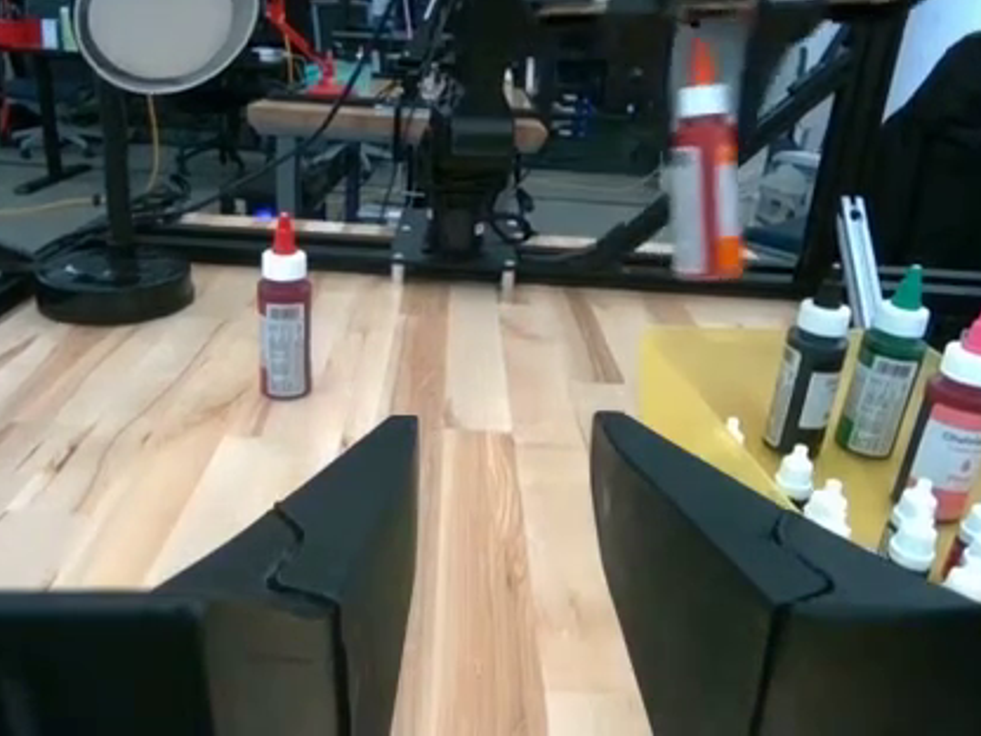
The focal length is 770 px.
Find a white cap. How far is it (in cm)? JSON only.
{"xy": [821, 322], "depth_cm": 45.0}
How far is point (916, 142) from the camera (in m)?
1.58
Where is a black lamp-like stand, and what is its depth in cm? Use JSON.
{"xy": [114, 284], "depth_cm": 60.8}
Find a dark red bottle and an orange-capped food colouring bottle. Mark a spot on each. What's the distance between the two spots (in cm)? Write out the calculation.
Dark red bottle: at (286, 274), depth ≈ 48.0 cm
Orange-capped food colouring bottle: at (701, 171), depth ≈ 38.4 cm
Gap across the image ≈ 23.3 cm
Depth gap = 48.0 - 38.4 = 9.6 cm
Distance = √(gap across the image² + depth gap²) = √(23.3² + 9.6²) = 25.2 cm
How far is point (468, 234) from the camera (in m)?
0.75
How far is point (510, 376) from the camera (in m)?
0.56
